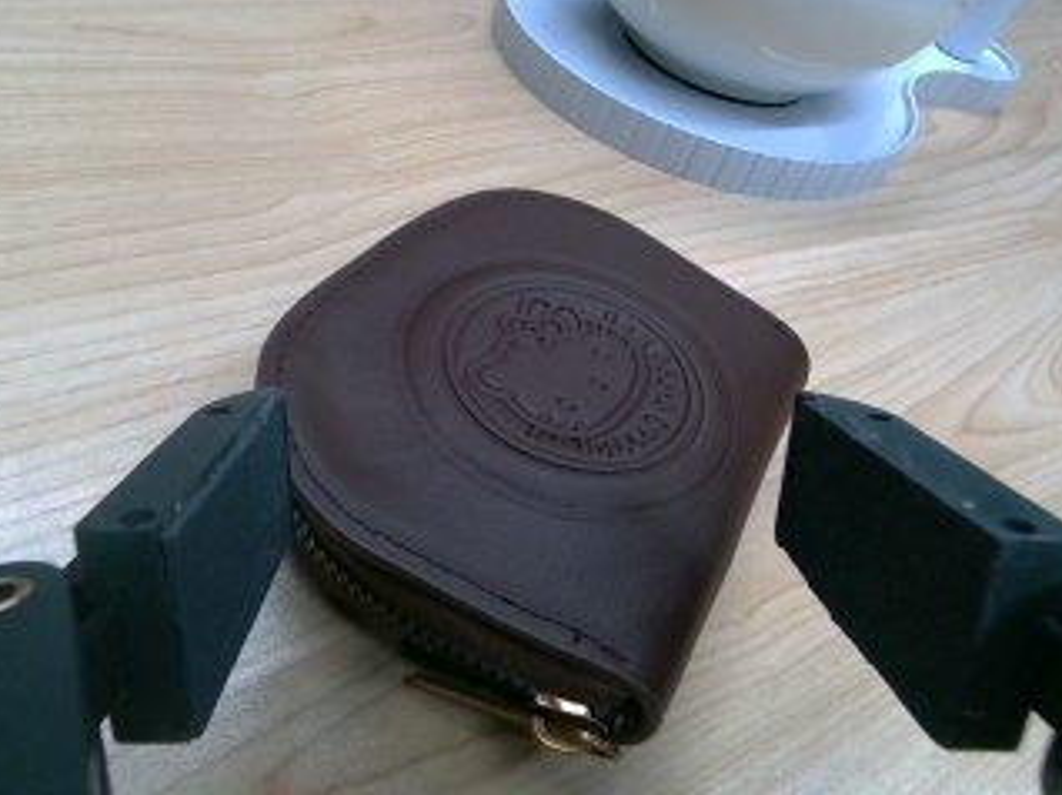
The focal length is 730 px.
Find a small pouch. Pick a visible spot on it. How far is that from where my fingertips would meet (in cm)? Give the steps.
Where the fingertips would meet: pixel (529, 442), depth ≈ 11.4 cm
Small pouch: pixel (539, 385), depth ≈ 12.9 cm
Forward = object depth - fingertip depth = 12.9 - 11.4 = 1.5 cm
Right of the fingertips ≈ 0.3 cm
Down from the fingertips ≈ -0.9 cm
Distance = √(forward² + right² + down²) = √(1.5² + 0.3² + (-0.9)²) = 1.8 cm
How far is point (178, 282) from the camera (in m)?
0.166
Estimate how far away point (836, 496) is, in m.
0.089
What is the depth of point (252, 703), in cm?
11.6
